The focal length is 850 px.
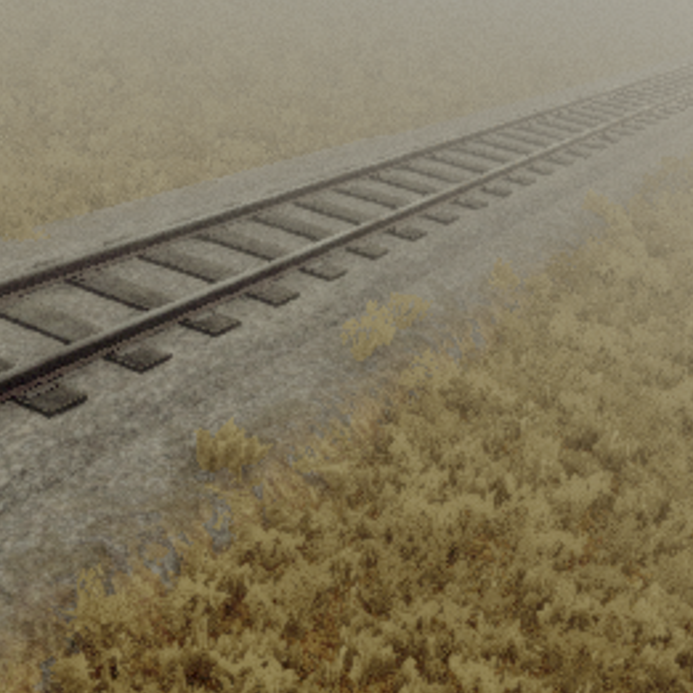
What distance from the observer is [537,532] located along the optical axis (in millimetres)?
7028

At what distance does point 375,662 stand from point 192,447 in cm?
269

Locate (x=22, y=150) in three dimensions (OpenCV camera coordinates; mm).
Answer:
(-5206, -2987, 16077)

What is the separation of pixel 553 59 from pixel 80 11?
15483mm

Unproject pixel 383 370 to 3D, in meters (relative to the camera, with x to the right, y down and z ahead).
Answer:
(0.44, 0.31, 9.47)

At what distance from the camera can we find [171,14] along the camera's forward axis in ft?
97.0

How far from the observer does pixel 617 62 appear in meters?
34.8

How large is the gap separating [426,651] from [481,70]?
80.9 ft

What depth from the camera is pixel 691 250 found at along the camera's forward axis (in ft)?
47.0

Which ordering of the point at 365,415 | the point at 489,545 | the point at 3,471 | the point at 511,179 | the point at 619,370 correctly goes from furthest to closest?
1. the point at 511,179
2. the point at 619,370
3. the point at 365,415
4. the point at 489,545
5. the point at 3,471

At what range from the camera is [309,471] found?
7.82 meters

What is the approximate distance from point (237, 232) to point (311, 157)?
491 cm

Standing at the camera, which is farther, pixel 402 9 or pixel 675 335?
pixel 402 9

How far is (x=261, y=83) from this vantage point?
2194 cm

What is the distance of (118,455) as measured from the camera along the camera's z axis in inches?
294

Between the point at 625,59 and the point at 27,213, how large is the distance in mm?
26915

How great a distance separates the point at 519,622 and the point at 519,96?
70.0 ft

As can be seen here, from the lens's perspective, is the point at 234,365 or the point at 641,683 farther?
the point at 234,365

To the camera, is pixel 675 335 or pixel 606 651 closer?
pixel 606 651

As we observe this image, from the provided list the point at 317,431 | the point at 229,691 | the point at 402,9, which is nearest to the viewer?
the point at 229,691

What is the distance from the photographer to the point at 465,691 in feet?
18.2

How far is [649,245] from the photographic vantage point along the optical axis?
14938mm
